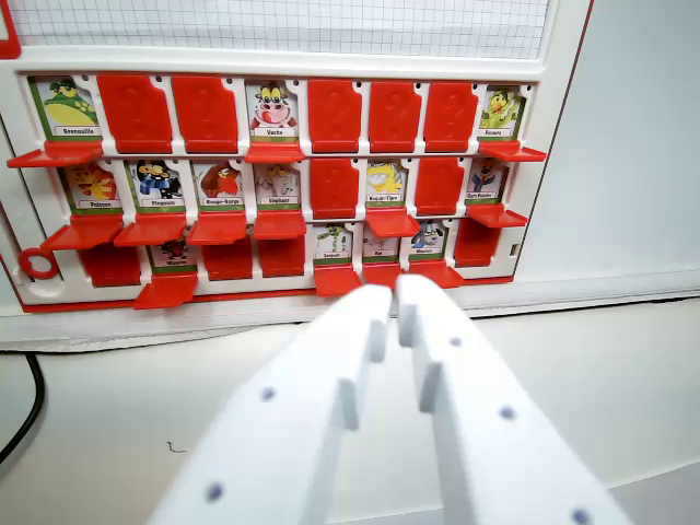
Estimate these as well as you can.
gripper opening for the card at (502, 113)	2.4 centimeters
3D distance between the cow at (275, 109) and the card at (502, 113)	12.8 centimeters
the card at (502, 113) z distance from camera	21.7 centimeters
